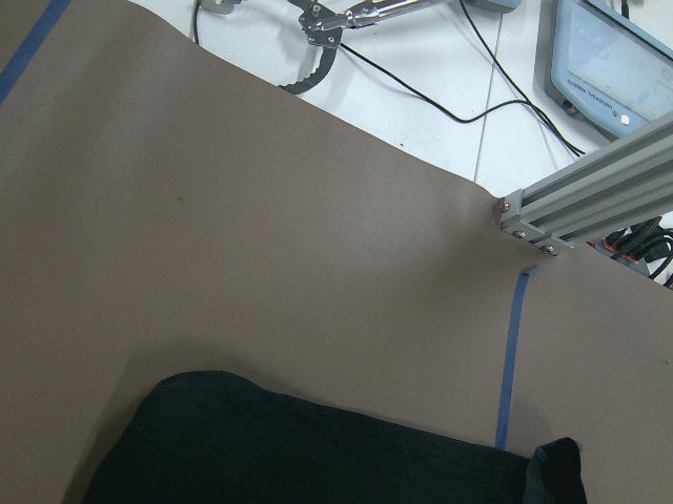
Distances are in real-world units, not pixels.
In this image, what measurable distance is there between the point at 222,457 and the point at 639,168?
313mm

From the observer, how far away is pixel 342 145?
0.38m

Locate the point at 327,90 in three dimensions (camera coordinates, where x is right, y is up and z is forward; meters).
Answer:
(-0.010, 0.178, 0.531)

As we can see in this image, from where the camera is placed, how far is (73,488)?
255mm

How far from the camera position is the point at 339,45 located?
514 millimetres

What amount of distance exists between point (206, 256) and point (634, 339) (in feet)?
1.30

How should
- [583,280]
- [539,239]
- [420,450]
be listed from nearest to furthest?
[420,450] → [539,239] → [583,280]

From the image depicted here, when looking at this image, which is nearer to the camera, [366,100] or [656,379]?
[656,379]

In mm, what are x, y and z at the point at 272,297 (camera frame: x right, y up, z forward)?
(-43, -29, 326)

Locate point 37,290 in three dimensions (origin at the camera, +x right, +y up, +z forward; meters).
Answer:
(-0.167, -0.020, 0.272)

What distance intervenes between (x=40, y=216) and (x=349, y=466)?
9.42 inches

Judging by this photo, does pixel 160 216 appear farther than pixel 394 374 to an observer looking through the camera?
No

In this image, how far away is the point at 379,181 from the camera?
0.39 metres

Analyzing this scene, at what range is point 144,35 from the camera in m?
0.34

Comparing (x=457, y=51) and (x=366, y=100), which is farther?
(x=457, y=51)

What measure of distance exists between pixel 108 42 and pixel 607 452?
1.622ft

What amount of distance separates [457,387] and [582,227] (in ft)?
0.53

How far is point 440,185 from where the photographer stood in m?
0.41

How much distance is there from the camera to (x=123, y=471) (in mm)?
260

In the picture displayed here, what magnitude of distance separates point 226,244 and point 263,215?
0.03 m

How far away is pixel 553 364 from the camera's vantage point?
0.41 meters

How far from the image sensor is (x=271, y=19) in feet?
1.72

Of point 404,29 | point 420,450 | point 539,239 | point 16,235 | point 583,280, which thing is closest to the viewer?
point 16,235
